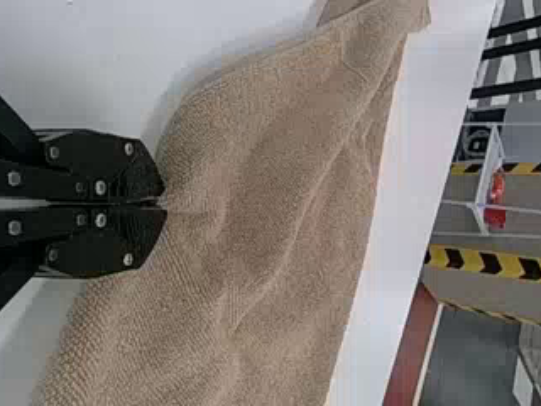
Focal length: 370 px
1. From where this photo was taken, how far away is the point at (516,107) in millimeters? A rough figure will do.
2366 millimeters
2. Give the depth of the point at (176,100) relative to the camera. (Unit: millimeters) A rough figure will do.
239 millimeters
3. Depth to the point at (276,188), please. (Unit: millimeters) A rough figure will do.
258 millimeters
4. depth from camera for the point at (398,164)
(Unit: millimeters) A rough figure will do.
445 millimeters
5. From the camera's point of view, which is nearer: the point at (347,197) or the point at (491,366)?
The point at (347,197)
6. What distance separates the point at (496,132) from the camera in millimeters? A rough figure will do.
1998 millimeters
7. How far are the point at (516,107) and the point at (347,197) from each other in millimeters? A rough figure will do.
2659 millimeters
